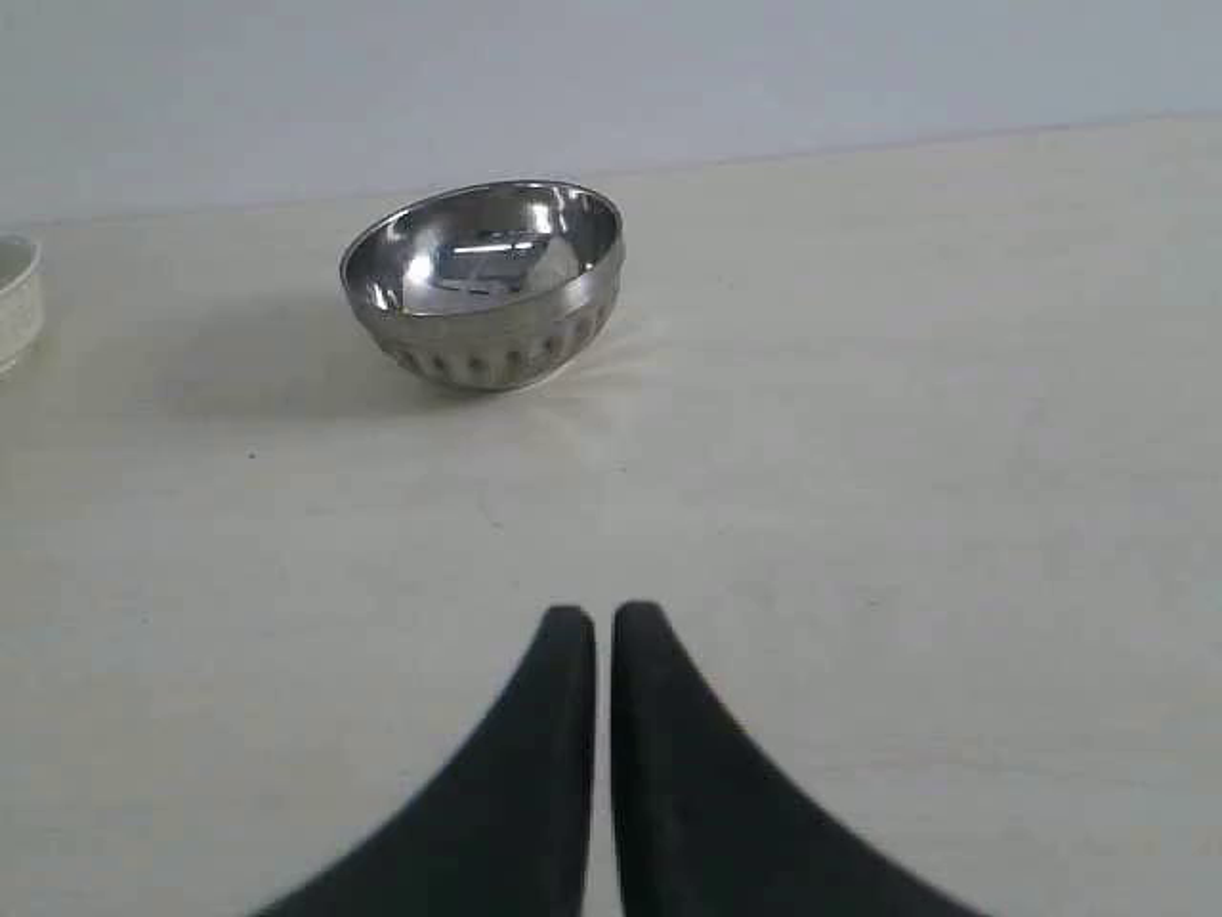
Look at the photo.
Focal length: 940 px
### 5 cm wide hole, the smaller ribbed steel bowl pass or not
No

